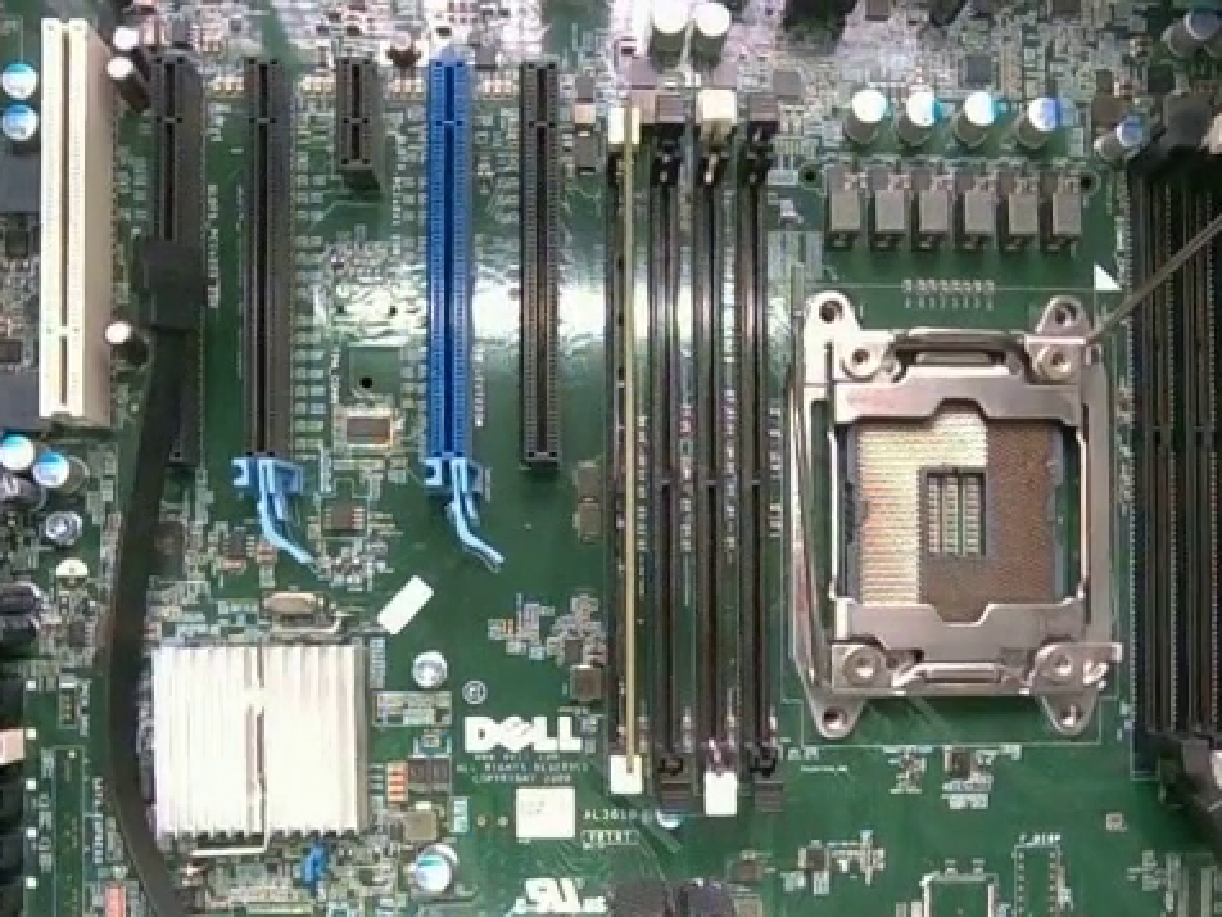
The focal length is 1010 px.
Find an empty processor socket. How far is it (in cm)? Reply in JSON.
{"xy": [953, 502], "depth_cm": 23.6}
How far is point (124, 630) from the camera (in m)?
0.223
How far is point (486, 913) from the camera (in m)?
0.232
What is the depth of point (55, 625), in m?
0.229
